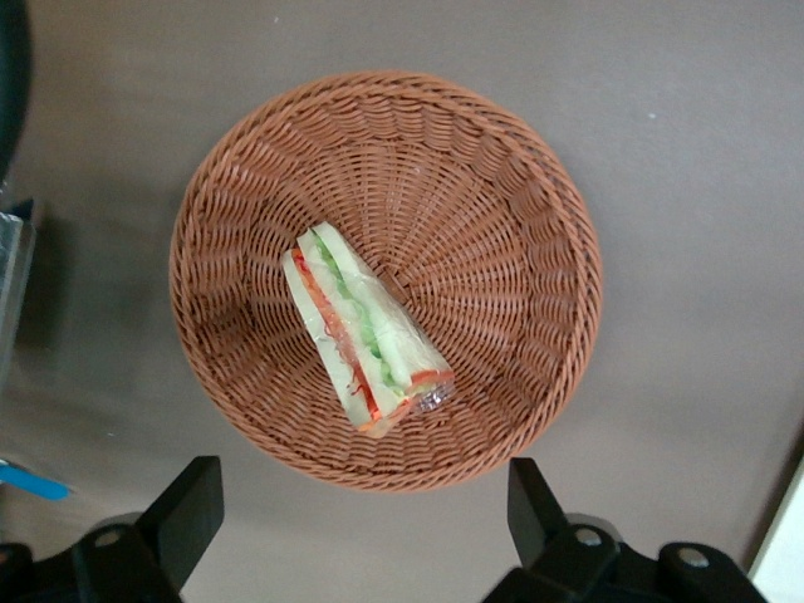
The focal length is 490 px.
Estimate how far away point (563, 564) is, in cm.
9.5
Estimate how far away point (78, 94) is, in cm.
35.9
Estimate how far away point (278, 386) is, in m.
0.39
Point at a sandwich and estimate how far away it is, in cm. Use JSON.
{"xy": [364, 331], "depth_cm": 29.3}
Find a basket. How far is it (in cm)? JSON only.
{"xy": [529, 190], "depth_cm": 31.1}
